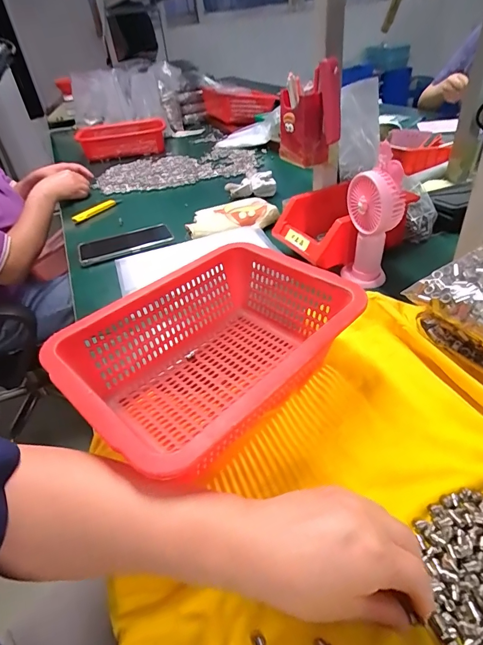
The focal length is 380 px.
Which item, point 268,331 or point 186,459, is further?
point 268,331

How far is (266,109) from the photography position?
130.2 cm

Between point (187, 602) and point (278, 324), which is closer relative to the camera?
point (187, 602)

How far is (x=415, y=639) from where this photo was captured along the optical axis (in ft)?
0.767

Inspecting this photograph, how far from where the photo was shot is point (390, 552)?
21.2 cm

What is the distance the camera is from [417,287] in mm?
383

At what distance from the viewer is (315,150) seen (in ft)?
1.872

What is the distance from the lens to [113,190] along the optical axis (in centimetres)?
98.0

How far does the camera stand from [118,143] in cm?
122.1

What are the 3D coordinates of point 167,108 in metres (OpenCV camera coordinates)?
(-0.286, -0.831, 1.479)

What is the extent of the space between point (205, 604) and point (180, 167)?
99.2 cm

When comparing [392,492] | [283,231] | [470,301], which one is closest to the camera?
[392,492]

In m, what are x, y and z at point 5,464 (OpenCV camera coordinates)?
(-0.154, 0.092, 0.248)

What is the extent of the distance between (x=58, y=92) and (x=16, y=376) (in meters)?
1.371

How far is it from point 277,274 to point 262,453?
7.85 inches

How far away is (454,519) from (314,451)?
11.2 centimetres

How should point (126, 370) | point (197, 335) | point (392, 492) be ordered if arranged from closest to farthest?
point (392, 492) < point (126, 370) < point (197, 335)

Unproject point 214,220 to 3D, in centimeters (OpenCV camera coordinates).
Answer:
(-5.2, -19.9, 73.9)

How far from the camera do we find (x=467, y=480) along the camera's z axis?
30.4cm

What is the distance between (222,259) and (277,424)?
0.682ft

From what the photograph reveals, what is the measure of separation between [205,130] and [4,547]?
155.5 centimetres

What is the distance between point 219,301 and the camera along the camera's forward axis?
472 millimetres

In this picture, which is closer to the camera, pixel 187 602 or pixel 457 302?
pixel 187 602
